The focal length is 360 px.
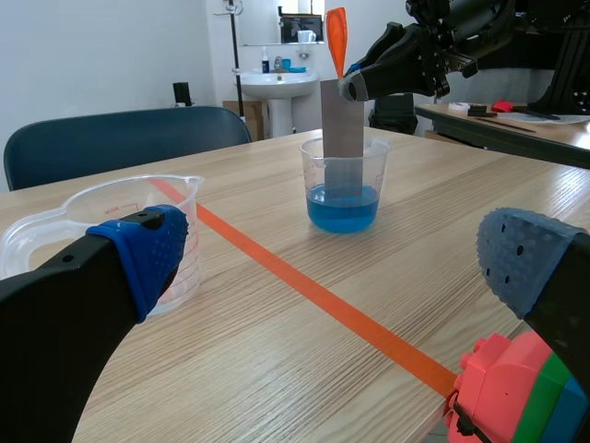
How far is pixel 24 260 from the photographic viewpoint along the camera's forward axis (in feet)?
0.741

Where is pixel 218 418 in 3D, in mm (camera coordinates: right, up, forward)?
(-43, -105, 198)

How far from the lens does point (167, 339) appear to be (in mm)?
253

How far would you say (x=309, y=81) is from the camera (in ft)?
7.776

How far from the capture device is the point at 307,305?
28.5 cm

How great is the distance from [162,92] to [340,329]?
2.419m

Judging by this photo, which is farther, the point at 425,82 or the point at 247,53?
the point at 247,53

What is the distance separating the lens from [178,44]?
7.601ft

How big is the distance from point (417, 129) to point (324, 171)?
2462 millimetres

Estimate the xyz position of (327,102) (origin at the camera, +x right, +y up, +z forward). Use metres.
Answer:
(0.029, 0.122, 0.353)

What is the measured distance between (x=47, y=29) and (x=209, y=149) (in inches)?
63.75

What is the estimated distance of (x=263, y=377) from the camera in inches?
8.75

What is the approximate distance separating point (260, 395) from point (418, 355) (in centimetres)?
10.5

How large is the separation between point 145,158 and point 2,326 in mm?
707

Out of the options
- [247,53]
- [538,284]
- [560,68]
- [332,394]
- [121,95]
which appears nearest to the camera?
[538,284]

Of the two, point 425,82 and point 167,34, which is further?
point 167,34

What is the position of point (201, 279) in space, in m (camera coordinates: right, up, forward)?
(-0.085, -0.045, 0.319)

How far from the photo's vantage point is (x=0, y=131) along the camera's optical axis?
1662mm

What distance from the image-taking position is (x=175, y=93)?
74.77 inches

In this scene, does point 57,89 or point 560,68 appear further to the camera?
point 57,89

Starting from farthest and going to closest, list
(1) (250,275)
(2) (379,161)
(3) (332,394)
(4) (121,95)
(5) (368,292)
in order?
(4) (121,95) > (2) (379,161) > (1) (250,275) > (5) (368,292) > (3) (332,394)

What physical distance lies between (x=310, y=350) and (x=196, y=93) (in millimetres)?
2630

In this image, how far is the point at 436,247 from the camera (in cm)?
36.2
